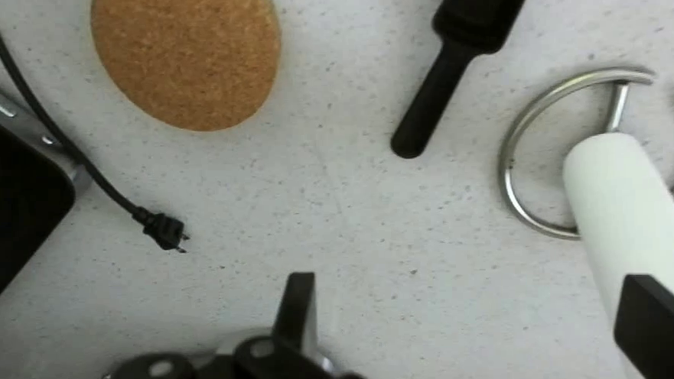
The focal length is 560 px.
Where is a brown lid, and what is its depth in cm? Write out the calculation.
Pixel: (186, 27)
Edge pixels: (95, 43), (279, 43)
Apparent span = 279 - 95 = 184 px
True span ≈ 11.6 cm
Distance from the camera = focal length · true span / apparent span = 560 · 11.6 / 184 = 35.3 cm
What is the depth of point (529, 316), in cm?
50.7
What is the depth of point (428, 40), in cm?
35.9
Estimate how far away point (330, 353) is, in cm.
57.1
